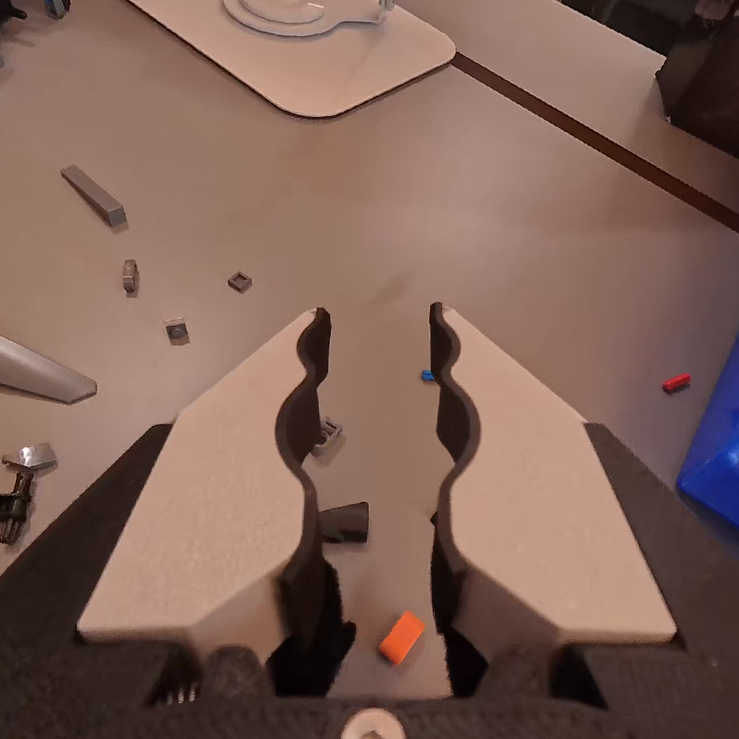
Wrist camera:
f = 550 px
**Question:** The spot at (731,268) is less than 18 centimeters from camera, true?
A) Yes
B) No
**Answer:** B

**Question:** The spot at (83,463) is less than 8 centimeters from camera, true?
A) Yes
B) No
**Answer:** B

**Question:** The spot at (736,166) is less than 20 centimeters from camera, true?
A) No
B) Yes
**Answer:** A

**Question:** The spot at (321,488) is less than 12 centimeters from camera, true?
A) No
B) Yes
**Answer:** A

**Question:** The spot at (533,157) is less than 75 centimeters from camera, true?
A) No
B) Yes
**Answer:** B

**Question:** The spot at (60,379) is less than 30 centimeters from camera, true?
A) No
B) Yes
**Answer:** B

